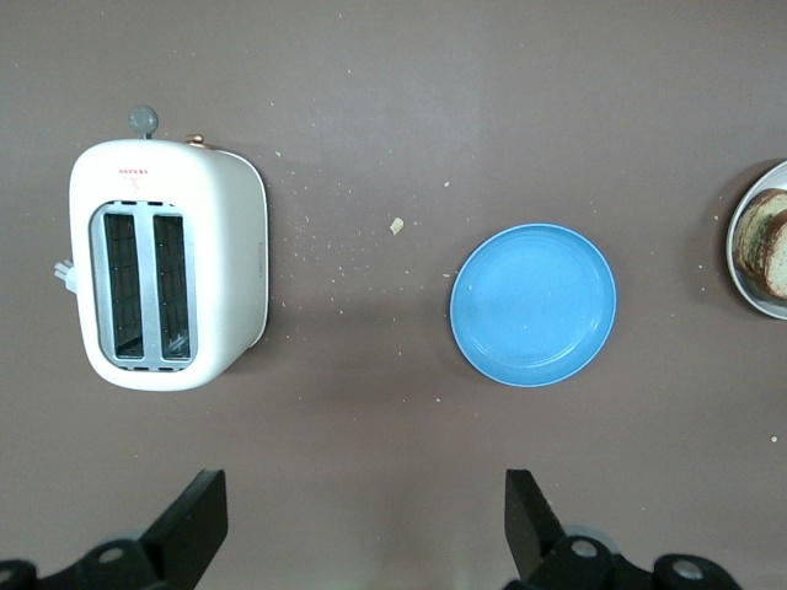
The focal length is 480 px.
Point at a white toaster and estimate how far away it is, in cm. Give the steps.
Position in the image: (167, 271)
Edge pixels: (161, 140), (161, 390)
Apparent span = 390 − 140 = 250 px
Real span ≈ 21.5 cm
Depth = focal length × real span / apparent span = 480 × 21.5 / 250 = 41.3 cm
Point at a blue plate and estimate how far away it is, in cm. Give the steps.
Position in the image: (534, 300)
Edge pixels: (450, 305), (615, 305)
Apparent span = 615 − 450 = 165 px
Real span ≈ 19.7 cm
Depth = focal length × real span / apparent span = 480 × 19.7 / 165 = 57.3 cm
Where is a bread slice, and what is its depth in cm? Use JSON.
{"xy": [769, 203], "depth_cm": 54.0}
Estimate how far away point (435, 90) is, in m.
0.532
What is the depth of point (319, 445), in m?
0.617
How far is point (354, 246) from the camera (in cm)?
56.5
